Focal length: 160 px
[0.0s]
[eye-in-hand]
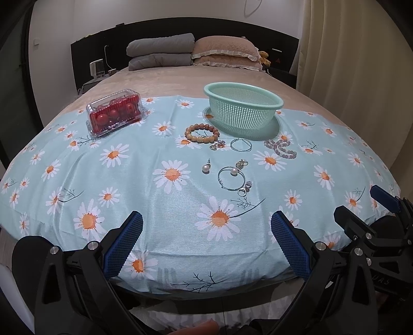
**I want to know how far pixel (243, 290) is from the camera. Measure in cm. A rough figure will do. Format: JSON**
{"answer_cm": 19}

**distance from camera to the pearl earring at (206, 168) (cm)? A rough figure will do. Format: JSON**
{"answer_cm": 26}

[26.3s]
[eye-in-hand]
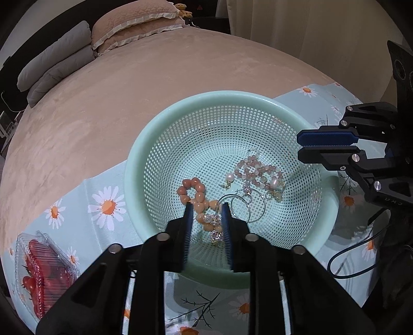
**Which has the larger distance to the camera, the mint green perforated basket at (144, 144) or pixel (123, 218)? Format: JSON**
{"answer": "pixel (123, 218)"}

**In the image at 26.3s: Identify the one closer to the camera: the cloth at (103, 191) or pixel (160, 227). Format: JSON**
{"answer": "pixel (160, 227)"}

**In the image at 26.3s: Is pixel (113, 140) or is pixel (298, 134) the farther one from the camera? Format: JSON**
{"answer": "pixel (113, 140)"}

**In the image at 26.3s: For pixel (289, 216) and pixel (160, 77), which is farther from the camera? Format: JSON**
{"answer": "pixel (160, 77)"}

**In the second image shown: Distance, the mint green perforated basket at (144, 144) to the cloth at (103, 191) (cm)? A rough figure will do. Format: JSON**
{"answer_cm": 11}

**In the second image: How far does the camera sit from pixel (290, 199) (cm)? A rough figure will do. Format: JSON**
{"answer_cm": 18}

